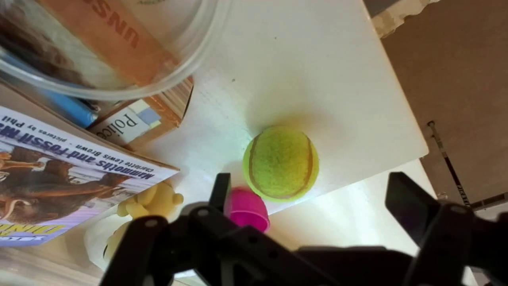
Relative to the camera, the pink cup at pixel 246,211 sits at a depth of 30 centimetres.
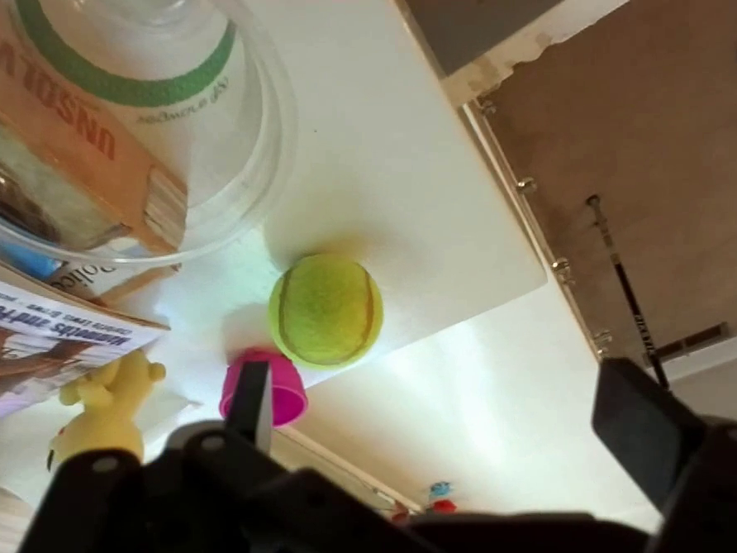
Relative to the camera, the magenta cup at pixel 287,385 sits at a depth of 39 centimetres.
